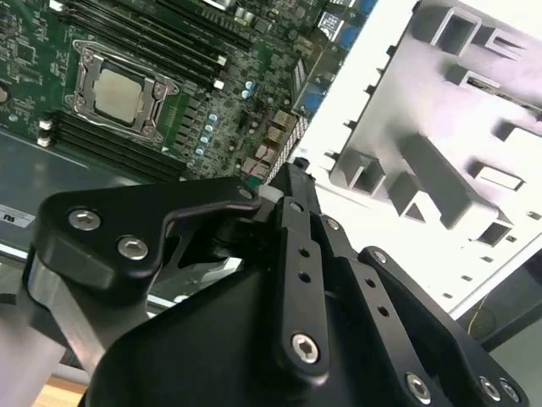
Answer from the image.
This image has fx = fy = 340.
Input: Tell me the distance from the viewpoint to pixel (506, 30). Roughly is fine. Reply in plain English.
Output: The depth of pixel (506, 30) is 30 cm.
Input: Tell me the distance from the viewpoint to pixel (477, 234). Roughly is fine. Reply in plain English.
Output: The depth of pixel (477, 234) is 25 cm.
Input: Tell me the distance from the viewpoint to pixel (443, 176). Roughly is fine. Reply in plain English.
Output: The depth of pixel (443, 176) is 29 cm.
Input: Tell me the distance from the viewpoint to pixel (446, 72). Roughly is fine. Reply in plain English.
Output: The depth of pixel (446, 72) is 32 cm.
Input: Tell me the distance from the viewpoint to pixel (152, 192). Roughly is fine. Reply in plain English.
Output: The depth of pixel (152, 192) is 9 cm.
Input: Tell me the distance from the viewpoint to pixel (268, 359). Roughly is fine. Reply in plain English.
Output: The depth of pixel (268, 359) is 6 cm.
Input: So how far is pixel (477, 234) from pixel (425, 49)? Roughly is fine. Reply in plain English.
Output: Going straight from pixel (477, 234) to pixel (425, 49) covers 18 cm.
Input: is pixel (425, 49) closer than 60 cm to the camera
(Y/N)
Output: Y
